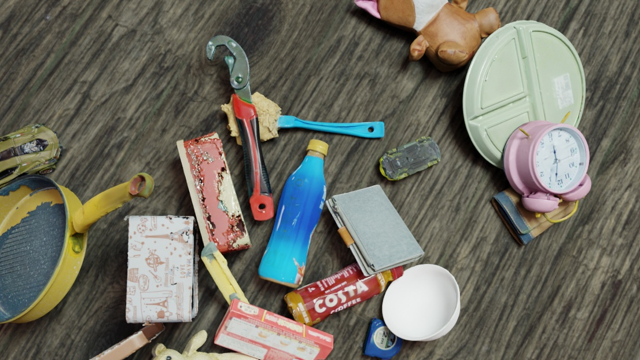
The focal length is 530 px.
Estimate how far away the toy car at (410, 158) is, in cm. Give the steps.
Edge pixels: (379, 171), (438, 147)
True span ≈ 9.9 cm
Span in pixels = √((438 - 379)² + (171 - 147)²) = 64 px
Depth = focal length · true span / span in pixels = 530 · 9.9 / 64 = 82.0 cm
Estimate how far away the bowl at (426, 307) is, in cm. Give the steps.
Edge pixels: (381, 304), (460, 303)
True span ≈ 11.5 cm
Span in pixels = √((460 - 381)² + (304 - 303)²) = 79 px
Depth = focal length · true span / span in pixels = 530 · 11.5 / 79 = 77.2 cm
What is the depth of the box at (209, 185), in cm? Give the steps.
Edge pixels: (196, 138), (229, 252)
True span ≈ 16.9 cm
Span in pixels = √((229 - 196)² + (252 - 138)²) = 119 px
Depth = focal length · true span / span in pixels = 530 · 16.9 / 119 = 75.3 cm
